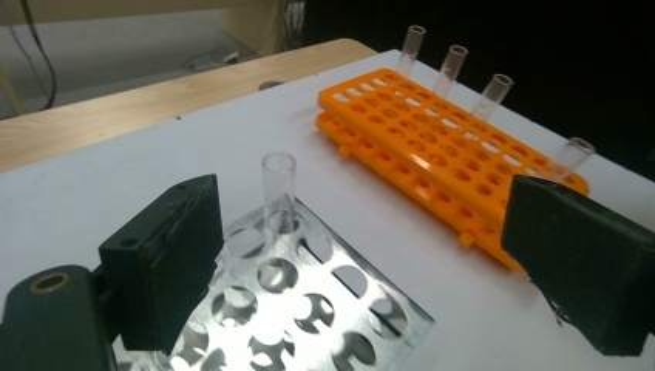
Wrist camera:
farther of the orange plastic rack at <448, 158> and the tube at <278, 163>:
orange plastic rack
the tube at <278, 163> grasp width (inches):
0.5
